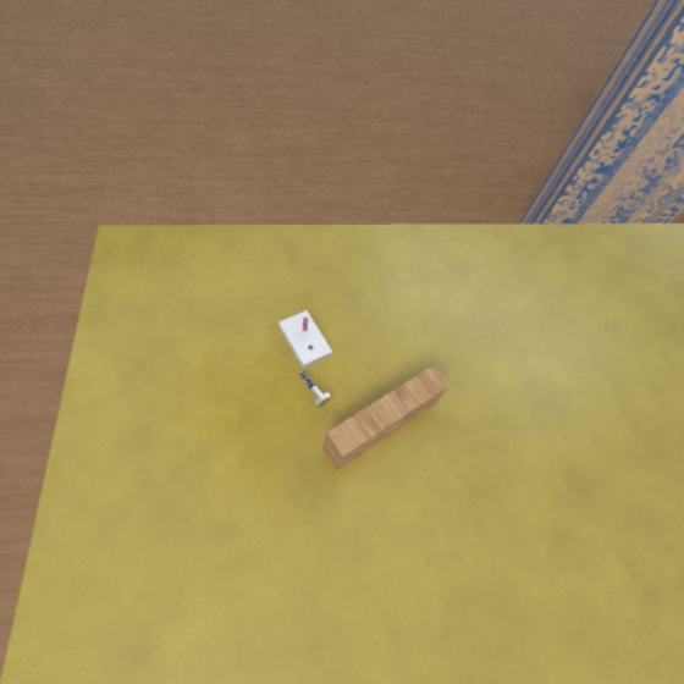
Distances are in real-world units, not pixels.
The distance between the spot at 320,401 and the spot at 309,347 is 0.075 m.
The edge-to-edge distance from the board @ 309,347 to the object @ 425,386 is 0.089 m.
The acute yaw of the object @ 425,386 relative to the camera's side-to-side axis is 35°.
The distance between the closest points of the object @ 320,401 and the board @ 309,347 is 0.007 m.
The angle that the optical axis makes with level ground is 60°.
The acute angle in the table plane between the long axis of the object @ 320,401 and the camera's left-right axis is 52°.
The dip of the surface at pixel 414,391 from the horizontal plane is 0°.
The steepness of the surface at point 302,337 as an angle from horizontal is 1°.
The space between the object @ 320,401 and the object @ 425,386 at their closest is 0.041 m.
